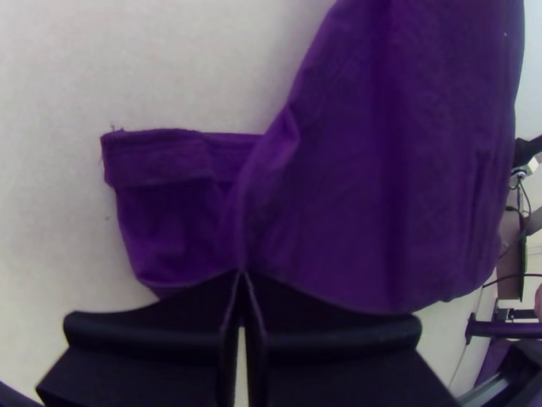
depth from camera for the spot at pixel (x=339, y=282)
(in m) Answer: 0.162 metres
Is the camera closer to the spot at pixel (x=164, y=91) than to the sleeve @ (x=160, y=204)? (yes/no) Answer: no
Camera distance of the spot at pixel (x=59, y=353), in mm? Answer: 78 millimetres
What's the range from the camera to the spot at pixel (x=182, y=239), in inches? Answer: 4.3 inches
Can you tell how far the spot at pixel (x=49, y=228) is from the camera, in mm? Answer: 88 millimetres
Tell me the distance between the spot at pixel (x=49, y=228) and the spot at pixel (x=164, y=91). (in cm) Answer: 9.6 centimetres
